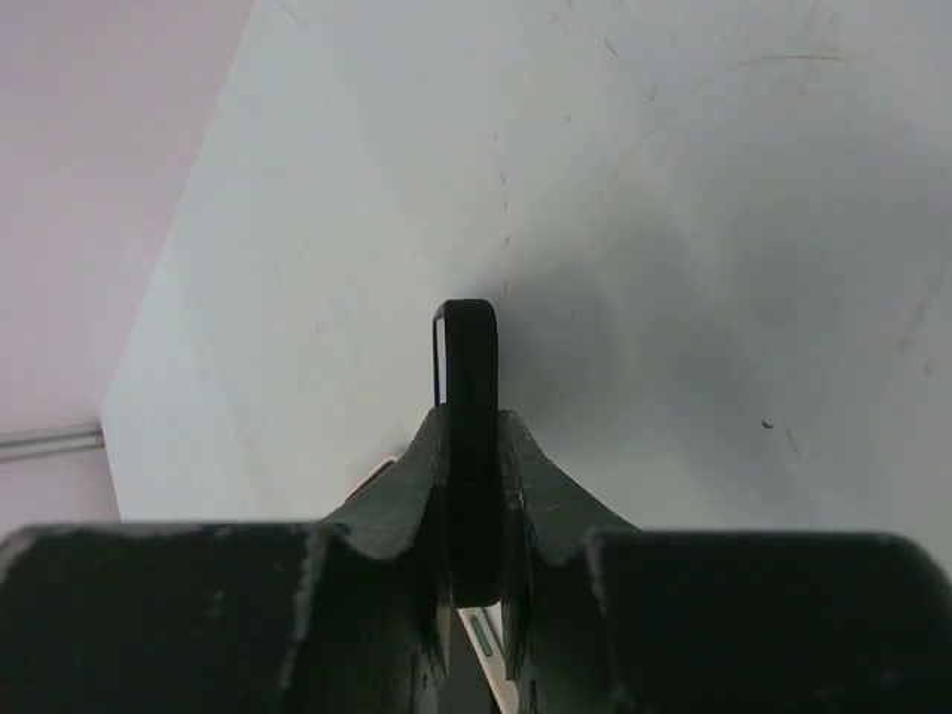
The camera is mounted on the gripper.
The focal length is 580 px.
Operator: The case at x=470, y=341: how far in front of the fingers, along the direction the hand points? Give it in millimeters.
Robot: 16 millimeters
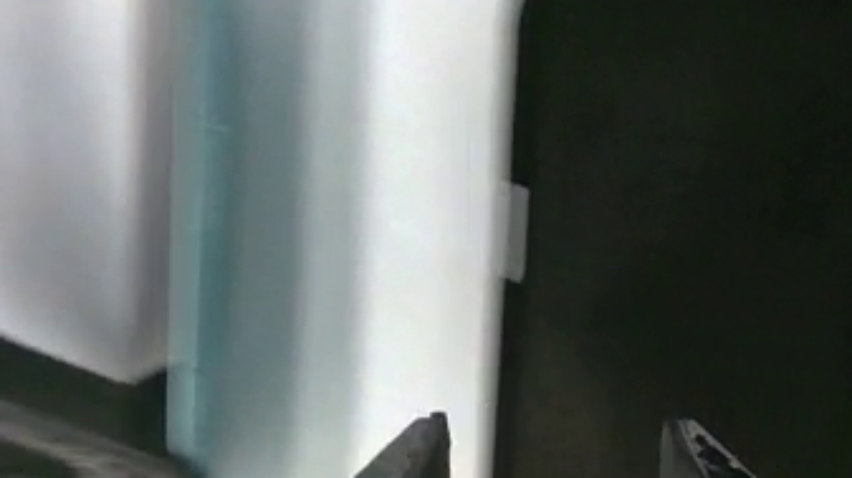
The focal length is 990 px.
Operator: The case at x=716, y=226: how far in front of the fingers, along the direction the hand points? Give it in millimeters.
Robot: 50 millimeters
